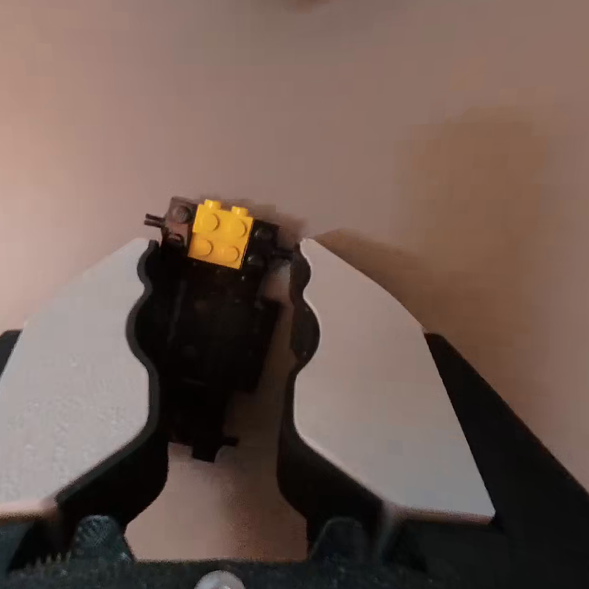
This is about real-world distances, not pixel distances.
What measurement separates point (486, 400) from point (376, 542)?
0.032 meters

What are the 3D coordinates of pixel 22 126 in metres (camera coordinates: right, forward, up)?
(-0.087, 0.137, 0.054)

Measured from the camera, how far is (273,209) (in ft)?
0.511

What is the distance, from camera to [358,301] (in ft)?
0.346

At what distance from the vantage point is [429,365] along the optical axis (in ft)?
0.296

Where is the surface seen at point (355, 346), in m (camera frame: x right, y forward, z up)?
(0.011, 0.093, -0.010)

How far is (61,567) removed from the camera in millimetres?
49

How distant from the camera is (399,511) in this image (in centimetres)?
6.6

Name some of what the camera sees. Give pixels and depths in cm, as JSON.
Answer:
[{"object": "black lego chassis", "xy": [213, 331], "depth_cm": 14.5}]

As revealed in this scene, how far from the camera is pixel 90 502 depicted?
0.205 feet

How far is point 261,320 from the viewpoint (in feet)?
0.483

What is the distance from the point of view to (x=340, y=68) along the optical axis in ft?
0.505
